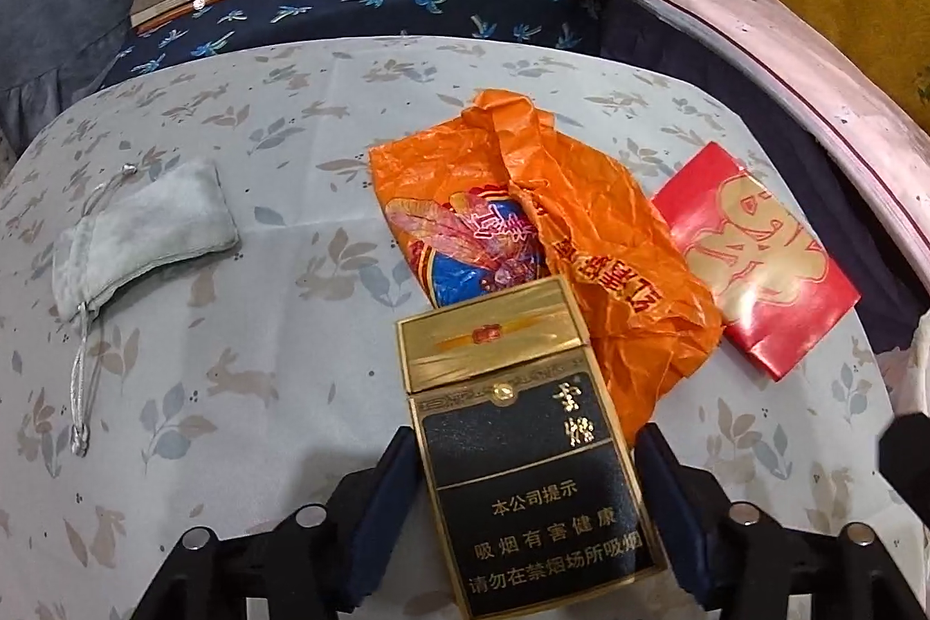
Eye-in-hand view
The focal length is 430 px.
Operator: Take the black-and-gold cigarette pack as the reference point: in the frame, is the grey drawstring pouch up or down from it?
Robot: up
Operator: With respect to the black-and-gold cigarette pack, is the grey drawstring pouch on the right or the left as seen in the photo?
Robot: left
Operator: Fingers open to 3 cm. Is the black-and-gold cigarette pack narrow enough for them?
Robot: No
